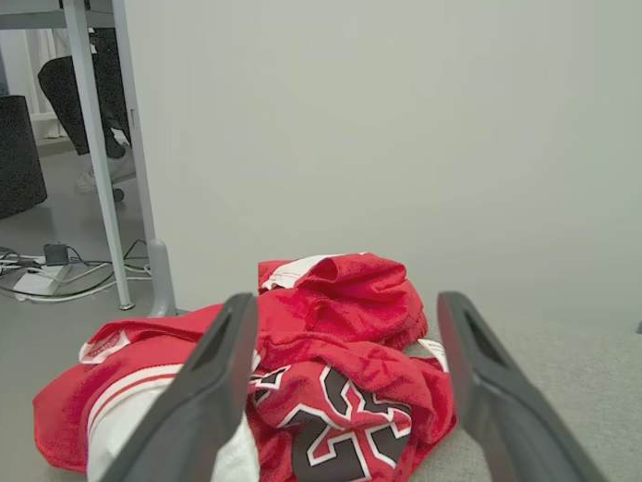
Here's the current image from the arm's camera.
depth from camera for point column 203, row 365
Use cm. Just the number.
8.4
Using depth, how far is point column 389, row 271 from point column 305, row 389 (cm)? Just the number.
16.6
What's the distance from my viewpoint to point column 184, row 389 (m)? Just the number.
0.079
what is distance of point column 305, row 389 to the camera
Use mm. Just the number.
217
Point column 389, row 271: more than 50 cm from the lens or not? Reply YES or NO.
NO
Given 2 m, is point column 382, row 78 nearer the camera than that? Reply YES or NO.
YES
